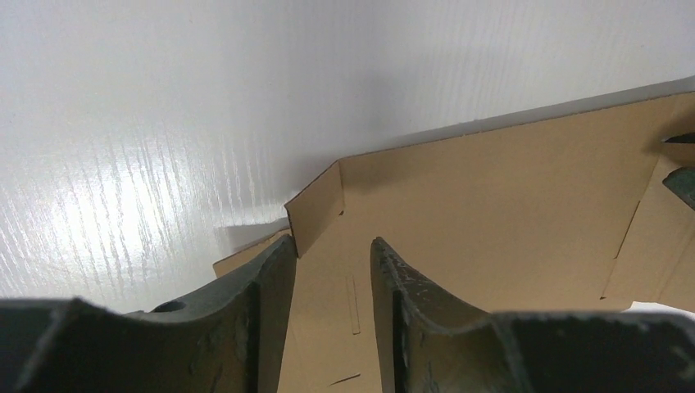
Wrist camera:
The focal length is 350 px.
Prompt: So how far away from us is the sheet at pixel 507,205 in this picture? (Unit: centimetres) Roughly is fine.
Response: That's 19 centimetres.

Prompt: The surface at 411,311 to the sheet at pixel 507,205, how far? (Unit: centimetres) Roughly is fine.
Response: Looks like 14 centimetres.

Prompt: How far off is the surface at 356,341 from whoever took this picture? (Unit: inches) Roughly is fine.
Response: 8 inches or so.

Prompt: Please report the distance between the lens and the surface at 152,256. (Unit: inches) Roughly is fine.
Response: I'd estimate 6 inches.

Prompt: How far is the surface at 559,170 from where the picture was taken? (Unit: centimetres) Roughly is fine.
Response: Looks like 19 centimetres.

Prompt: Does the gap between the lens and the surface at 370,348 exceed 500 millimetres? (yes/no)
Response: no

